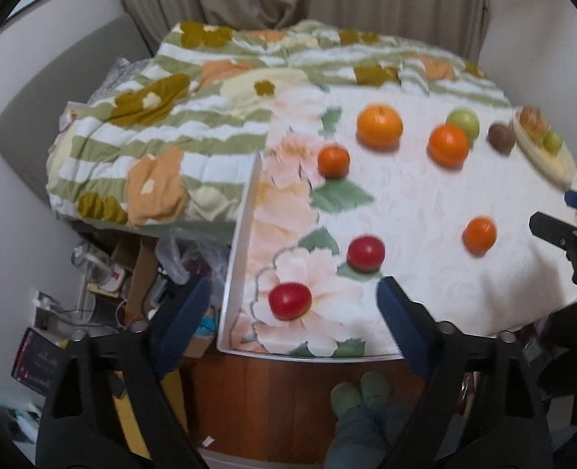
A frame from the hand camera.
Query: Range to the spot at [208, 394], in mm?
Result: 785 millimetres
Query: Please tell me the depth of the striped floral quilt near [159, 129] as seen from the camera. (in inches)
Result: 24.7 inches
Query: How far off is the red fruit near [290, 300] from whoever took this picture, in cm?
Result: 18.5 centimetres
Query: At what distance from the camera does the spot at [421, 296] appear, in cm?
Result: 19.3 centimetres
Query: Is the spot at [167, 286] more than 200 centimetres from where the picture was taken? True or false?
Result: false
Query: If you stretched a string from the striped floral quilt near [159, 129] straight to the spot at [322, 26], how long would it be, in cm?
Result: 98.8 centimetres
